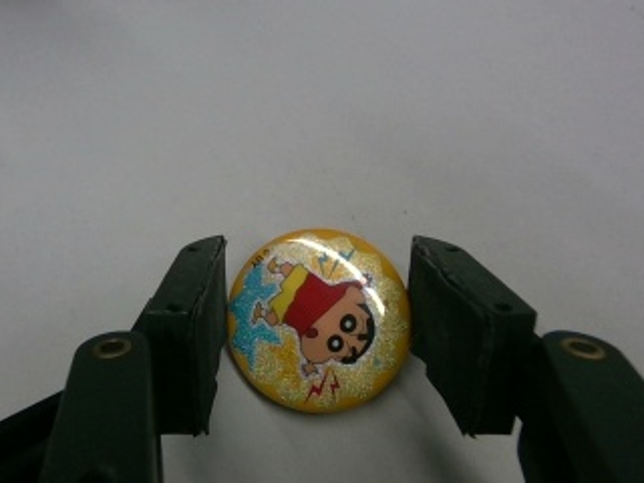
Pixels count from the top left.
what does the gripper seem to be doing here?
grasping a round cartoon badge
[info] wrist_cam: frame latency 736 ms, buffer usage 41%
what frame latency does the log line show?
the frame latency is 736 ms.
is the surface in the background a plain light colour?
yes, plain pale grey
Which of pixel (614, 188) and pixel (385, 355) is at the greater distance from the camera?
pixel (614, 188)
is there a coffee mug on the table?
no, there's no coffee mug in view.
